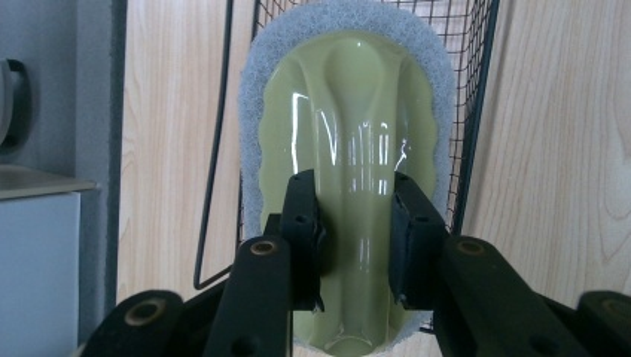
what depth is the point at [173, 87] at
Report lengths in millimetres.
348
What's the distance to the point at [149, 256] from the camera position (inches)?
15
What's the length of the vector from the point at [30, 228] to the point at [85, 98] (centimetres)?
54
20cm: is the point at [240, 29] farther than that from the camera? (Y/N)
Y
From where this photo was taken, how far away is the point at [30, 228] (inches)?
45
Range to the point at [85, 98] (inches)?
52
